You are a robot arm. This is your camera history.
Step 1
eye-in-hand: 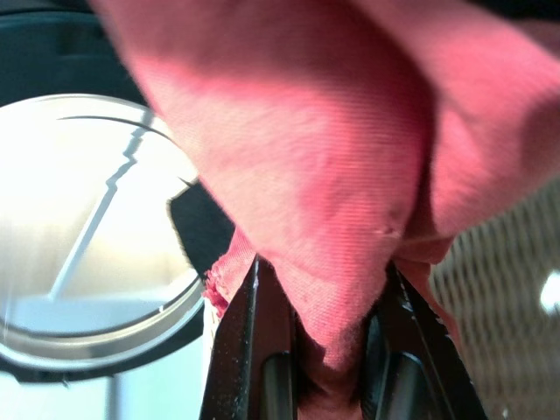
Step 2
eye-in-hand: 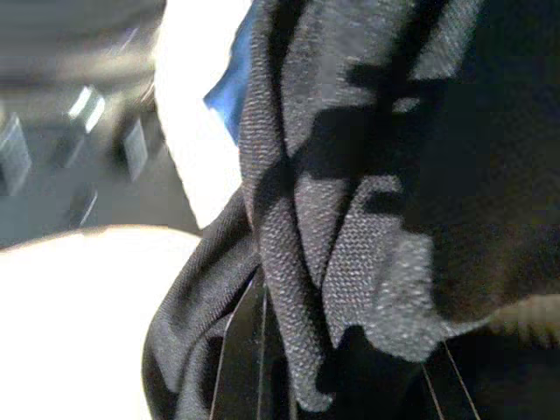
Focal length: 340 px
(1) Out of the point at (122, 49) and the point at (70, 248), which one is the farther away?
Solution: The point at (122, 49), by depth.
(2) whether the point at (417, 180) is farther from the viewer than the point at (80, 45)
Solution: no
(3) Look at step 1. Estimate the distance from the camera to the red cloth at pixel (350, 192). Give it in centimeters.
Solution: Looks like 7.0 centimetres.
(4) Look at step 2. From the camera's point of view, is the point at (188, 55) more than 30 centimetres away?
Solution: no
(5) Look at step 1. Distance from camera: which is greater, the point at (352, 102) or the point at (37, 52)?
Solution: The point at (37, 52).
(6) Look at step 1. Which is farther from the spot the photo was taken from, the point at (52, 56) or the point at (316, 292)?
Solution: The point at (52, 56), I'd say.
